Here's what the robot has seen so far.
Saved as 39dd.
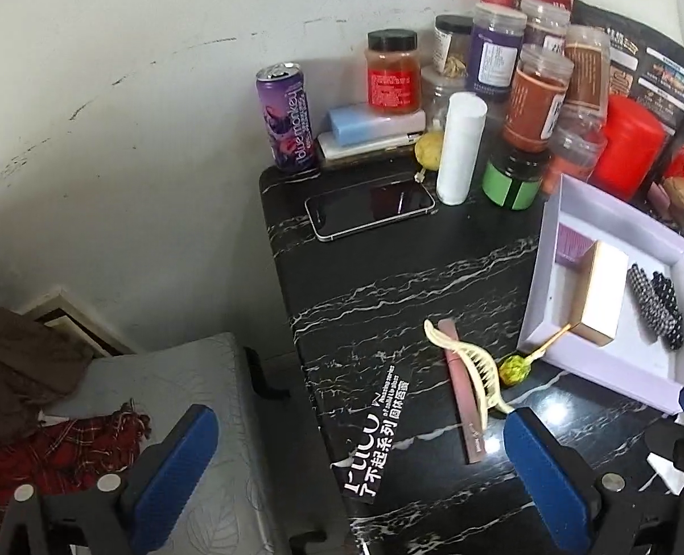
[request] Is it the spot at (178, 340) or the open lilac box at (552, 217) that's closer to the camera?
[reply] The open lilac box at (552, 217).
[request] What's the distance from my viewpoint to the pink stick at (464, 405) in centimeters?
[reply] 26.2 centimetres.
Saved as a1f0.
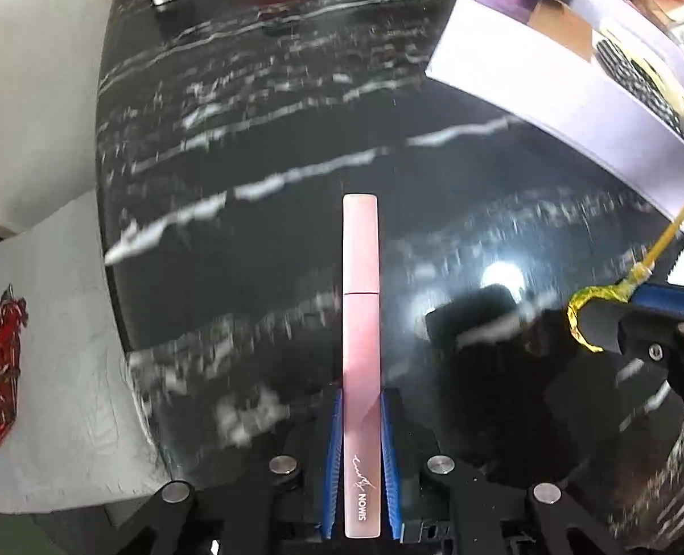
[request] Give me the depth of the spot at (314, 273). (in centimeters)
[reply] 13.9 centimetres.
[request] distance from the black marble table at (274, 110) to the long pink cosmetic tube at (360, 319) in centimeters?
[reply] 11.5 centimetres.
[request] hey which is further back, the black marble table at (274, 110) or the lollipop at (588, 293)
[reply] The black marble table.
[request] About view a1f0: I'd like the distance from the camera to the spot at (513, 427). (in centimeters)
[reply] 12.5 centimetres.
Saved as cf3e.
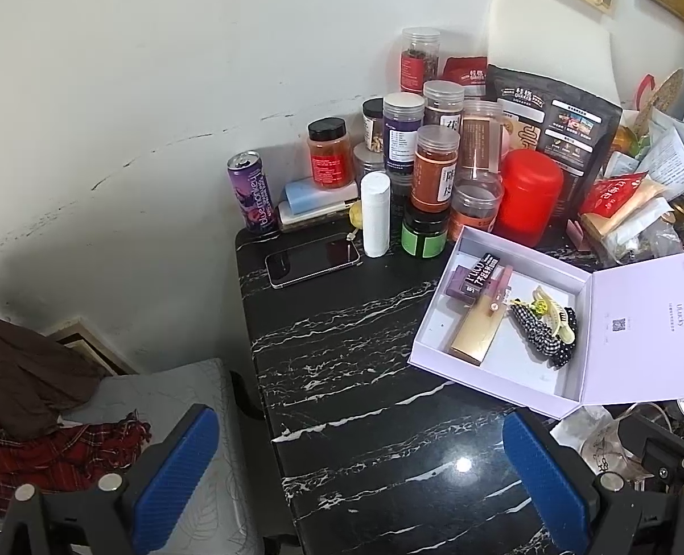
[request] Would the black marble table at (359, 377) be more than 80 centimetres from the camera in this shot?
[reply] No.
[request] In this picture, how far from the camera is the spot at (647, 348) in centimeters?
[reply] 28.3 centimetres.
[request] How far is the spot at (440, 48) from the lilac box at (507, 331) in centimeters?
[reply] 46.6 centimetres.
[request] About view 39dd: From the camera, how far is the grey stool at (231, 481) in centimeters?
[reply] 49.3 centimetres.
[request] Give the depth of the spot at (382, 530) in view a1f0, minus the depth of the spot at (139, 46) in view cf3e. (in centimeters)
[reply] -24.1 centimetres.
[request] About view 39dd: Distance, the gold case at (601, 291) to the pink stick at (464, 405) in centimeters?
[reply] 17.9 centimetres.
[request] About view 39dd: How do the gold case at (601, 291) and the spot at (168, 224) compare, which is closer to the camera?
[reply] The gold case at (601, 291).
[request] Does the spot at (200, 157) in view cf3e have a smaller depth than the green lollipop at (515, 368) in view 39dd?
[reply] No.
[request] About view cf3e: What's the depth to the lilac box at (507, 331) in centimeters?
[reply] 44.5 centimetres.
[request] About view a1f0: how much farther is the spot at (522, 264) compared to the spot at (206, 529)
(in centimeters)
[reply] 8.6 centimetres.
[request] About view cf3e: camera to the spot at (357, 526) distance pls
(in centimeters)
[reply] 31.1 centimetres.
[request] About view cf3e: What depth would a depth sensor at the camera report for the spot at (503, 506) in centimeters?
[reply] 30.3 centimetres.
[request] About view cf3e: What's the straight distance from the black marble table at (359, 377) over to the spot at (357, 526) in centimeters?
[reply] 18.7 centimetres.
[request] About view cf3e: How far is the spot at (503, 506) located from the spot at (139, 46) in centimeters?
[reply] 75.8 centimetres.
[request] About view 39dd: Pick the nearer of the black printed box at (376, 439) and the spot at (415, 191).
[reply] The black printed box at (376, 439).
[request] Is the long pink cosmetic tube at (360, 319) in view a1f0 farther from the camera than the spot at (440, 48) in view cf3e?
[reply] No.
